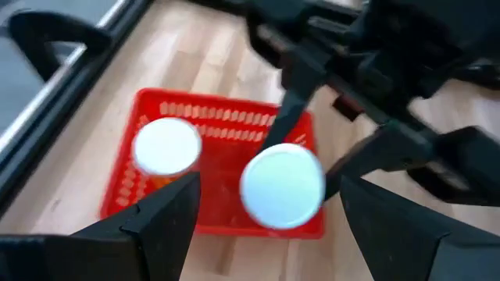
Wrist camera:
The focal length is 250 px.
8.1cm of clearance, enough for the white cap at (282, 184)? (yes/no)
Yes.
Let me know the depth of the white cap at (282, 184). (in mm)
111mm.
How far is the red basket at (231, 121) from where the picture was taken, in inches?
9.3in.
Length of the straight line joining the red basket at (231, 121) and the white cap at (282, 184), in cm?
13.5cm.
